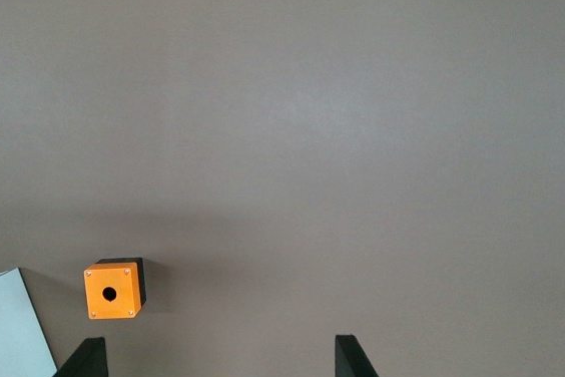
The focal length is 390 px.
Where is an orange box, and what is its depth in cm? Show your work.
Position in the image: (114, 281)
Edges: (86, 291), (143, 286)
Apparent span = √((143 - 86)² + (291 - 286)²) = 57 px
Physical span ≈ 8.4 cm
Distance = focal length · physical span / apparent span = 390 · 8.4 / 57 = 57.5 cm
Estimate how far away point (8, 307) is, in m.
0.592
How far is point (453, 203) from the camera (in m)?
0.611
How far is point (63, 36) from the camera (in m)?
0.596
